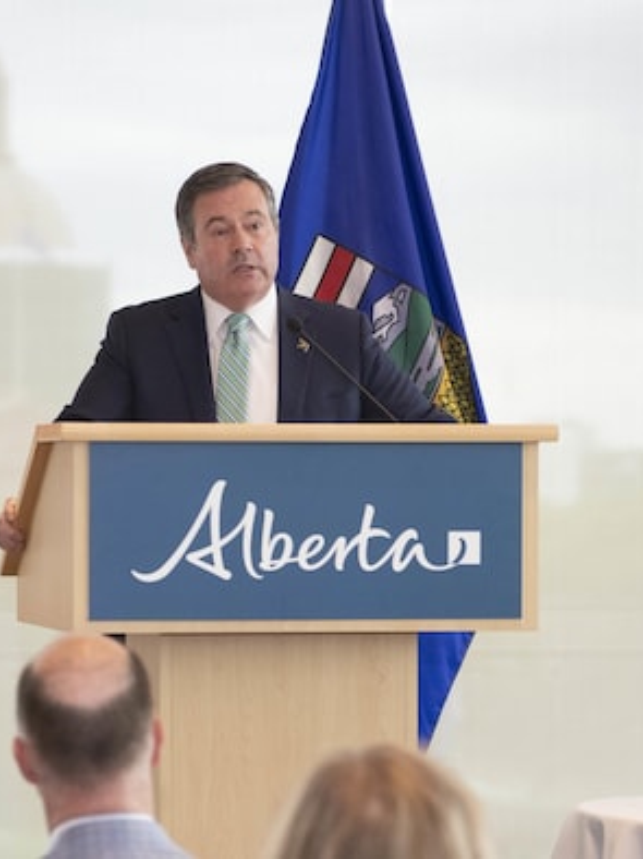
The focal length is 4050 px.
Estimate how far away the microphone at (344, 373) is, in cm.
810.2
